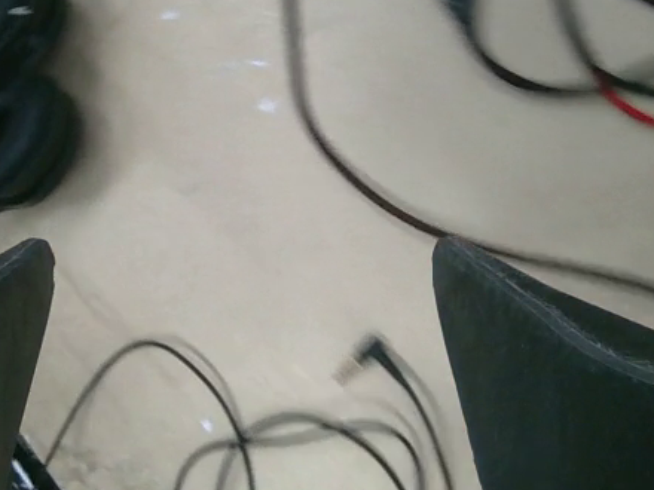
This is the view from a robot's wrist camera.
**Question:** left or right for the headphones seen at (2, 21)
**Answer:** In this image, the headphones seen at (2, 21) sits on the gripper's left.

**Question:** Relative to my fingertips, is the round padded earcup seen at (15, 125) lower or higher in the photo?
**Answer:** In the photo, the round padded earcup seen at (15, 125) appears higher than the fingertips.

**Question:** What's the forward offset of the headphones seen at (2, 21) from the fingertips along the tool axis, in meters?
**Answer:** The approach depth from the fingertips to the headphones seen at (2, 21) is about 0.160 m.

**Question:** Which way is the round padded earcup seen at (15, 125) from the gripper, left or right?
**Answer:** In this image, the round padded earcup seen at (15, 125) sits on the gripper's left.

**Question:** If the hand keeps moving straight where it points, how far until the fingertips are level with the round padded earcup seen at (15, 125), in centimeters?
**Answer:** In the pointing direction, the distance still to close between the jaws and the round padded earcup seen at (15, 125) is 13.2 cm.

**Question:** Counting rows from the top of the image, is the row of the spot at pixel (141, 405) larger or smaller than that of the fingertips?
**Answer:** The row number is larger for the spot at pixel (141, 405).

